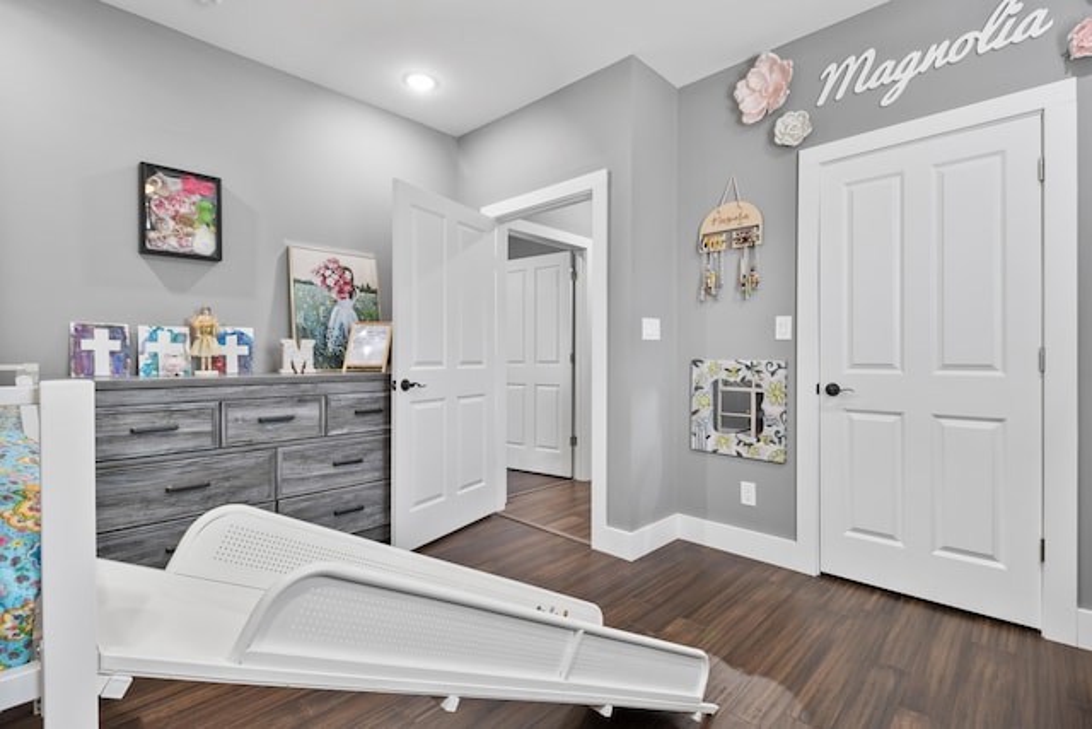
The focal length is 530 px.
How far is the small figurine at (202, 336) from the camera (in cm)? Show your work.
Endpoints: (203, 306), (205, 373)
Actual size ≈ 33.4 cm
Size in the image = √((205 - 203)² + (373 - 306)²) = 67 px
Distance = focal length · actual size / size in the image = 530 · 33.4 / 67 = 264.2 cm
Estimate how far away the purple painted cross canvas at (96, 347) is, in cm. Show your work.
Endpoints: (69, 350), (131, 350)
Actual size ≈ 28.1 cm
Size in the image = 131 - 69 = 62 px
Distance = focal length · actual size / size in the image = 530 · 28.1 / 62 = 240.2 cm
